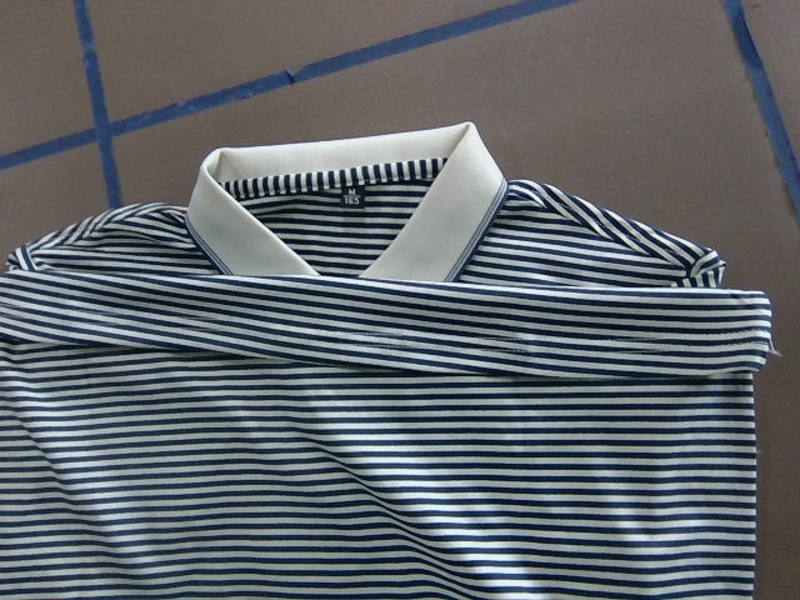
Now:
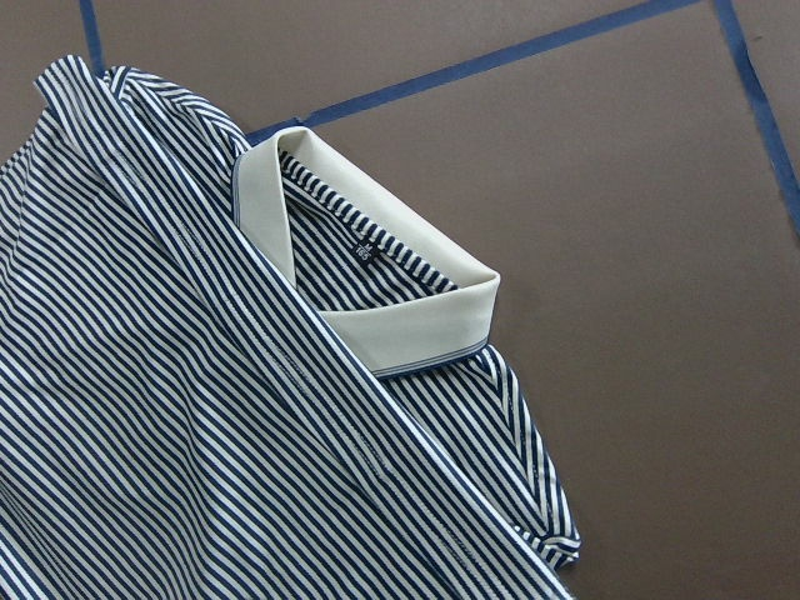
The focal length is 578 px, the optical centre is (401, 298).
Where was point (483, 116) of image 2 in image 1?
[477, 76]
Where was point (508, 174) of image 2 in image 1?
[501, 134]
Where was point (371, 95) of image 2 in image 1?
[364, 51]
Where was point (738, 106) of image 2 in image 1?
[734, 73]
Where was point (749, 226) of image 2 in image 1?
[743, 192]
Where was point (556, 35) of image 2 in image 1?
out of view
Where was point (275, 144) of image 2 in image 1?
moved
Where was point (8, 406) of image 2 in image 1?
out of view
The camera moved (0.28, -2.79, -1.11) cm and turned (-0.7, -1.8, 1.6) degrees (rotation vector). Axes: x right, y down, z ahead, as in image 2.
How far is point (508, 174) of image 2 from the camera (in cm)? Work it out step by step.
Match in image 1: (501, 134)
Lens distortion: small
With the camera's turn undone = (501, 134) rotated by (0.7, 1.8, -1.6) degrees = (515, 122)
Disparity in y = 122 − 174 = -52 px
Pixels from centre = 122 − 298 = -176 px
Depth = (focal length × move down − pixels from centre × move ahead) / disparity = (578 × (-2.79) − (-176) × (-1.11)) / (-52) = (-1612.62 − 195.36) / (-52) = -1807.98 / (-52) = 34.8 cm
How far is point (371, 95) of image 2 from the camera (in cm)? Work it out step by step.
Match in image 1: (364, 51)
Lens distortion: small
With the camera's turn undone = (364, 51) rotated by (0.7, 1.8, -1.6) degrees = (375, 44)
Disparity in y = 44 − 95 = -51 px
Pixels from centre = 44 − 298 = -254 px
Depth = (focal length × move down − pixels from centre × move ahead) / disparity = (578 × (-2.79) − (-254) × (-1.11)) / (-51) = (-1612.62 − 281.94) / (-51) = -1894.56 / (-51) = 37.1 cm
